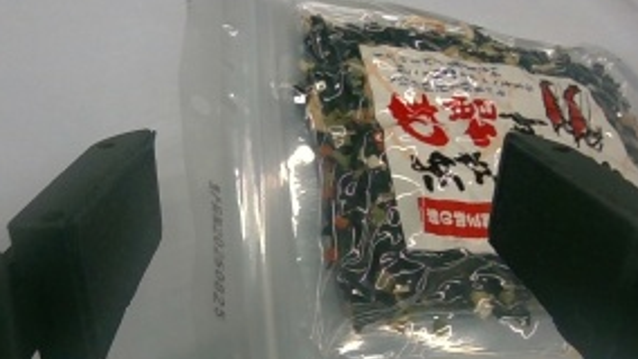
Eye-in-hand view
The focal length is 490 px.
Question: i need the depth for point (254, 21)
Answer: Roughly 21.8 centimetres from the viewpoint.

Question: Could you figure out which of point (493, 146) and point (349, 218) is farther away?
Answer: Point (493, 146).

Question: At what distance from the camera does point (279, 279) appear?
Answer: 15.5 centimetres.

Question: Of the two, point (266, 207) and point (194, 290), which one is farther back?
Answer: point (266, 207)

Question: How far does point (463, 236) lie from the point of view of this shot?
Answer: About 17.0 centimetres.

